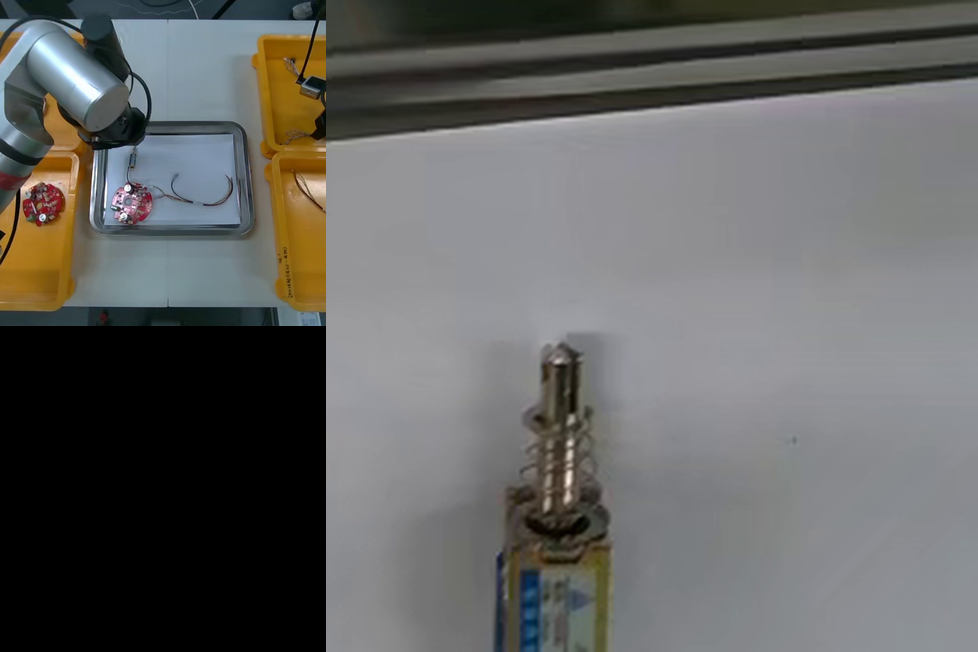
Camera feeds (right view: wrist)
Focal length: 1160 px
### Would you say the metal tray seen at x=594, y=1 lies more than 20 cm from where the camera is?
No

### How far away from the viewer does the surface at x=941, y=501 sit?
About 17.1 cm

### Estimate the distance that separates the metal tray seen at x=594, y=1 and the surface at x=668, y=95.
About 3.4 cm

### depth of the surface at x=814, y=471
About 16.6 cm

